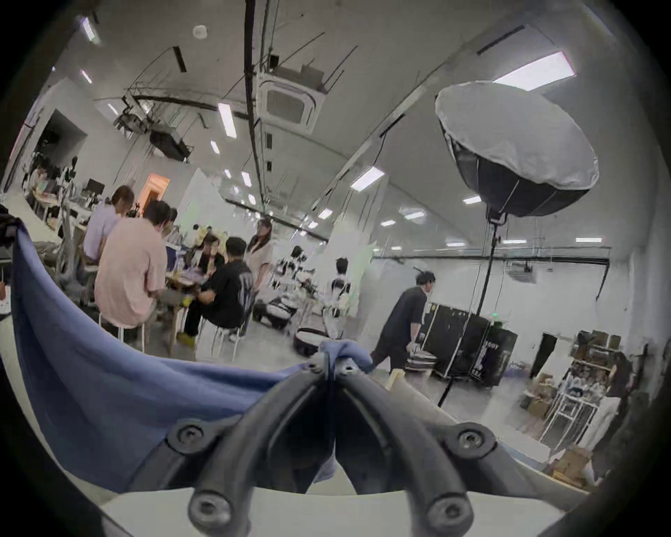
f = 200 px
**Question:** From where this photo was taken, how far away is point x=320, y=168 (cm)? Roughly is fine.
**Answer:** 646 centimetres

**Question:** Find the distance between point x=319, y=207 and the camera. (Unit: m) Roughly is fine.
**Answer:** 7.69 metres

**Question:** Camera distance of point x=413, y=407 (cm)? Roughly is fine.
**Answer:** 67 centimetres

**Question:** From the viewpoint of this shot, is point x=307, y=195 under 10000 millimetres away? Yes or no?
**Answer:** Yes

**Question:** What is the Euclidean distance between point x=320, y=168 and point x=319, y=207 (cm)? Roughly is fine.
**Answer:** 164 centimetres

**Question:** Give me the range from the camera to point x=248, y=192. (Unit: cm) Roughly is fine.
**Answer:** 682 centimetres

